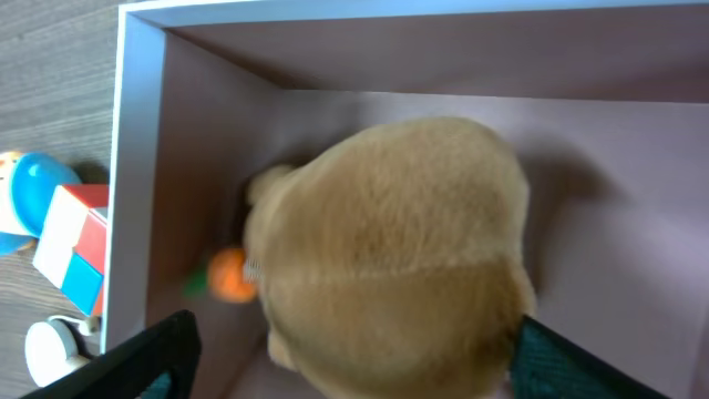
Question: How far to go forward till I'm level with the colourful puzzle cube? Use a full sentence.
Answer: Projected onto the approach axis, the distance from the fingertips to the colourful puzzle cube comes to 7.4 cm.

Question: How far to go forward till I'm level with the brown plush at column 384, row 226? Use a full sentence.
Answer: Projected onto the approach axis, the distance from the fingertips to the brown plush comes to 0.7 cm.

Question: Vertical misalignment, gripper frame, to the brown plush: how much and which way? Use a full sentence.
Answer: In the gripper frame, the vertical correction needed to align with the brown plush is 2.7 cm up.

